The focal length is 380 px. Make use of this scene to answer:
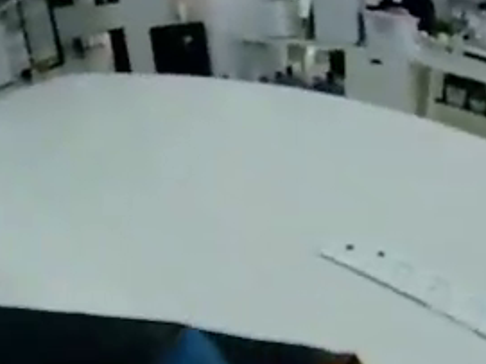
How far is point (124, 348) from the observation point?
0.25 meters

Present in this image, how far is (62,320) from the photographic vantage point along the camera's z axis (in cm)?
27.8

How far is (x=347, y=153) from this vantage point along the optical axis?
1.985 feet

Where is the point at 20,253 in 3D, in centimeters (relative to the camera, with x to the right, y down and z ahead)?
(-25.4, 7.8, 37.4)

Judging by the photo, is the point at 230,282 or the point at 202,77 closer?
the point at 230,282

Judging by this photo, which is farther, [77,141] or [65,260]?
[77,141]

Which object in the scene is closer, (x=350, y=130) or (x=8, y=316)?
(x=8, y=316)

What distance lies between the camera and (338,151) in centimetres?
60.7

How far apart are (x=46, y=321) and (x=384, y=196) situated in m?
0.42

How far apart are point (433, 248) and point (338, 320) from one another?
6.51 inches

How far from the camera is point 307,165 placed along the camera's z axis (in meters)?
0.56

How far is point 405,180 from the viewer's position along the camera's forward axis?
524 millimetres

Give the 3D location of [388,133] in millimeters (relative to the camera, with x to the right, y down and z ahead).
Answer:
(288, -101, 702)

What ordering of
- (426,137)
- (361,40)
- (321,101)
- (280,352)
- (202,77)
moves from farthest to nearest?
(361,40), (202,77), (321,101), (426,137), (280,352)

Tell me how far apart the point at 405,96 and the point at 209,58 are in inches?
54.33

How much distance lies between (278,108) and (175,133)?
25.4cm

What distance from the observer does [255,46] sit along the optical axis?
2834 mm

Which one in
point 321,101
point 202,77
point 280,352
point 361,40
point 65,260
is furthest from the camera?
point 361,40

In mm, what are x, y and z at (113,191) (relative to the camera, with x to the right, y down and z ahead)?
(-176, 11, 498)

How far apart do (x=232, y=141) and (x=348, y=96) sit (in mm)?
1779

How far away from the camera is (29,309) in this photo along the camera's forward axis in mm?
290

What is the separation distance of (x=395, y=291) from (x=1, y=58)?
19.910 feet

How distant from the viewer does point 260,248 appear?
0.38m
